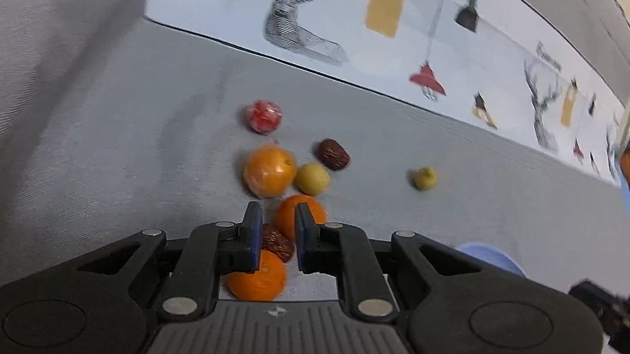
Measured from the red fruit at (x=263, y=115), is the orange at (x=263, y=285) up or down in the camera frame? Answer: down
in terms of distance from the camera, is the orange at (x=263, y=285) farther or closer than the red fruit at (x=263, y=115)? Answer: closer
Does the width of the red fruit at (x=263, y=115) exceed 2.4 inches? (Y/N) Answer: N
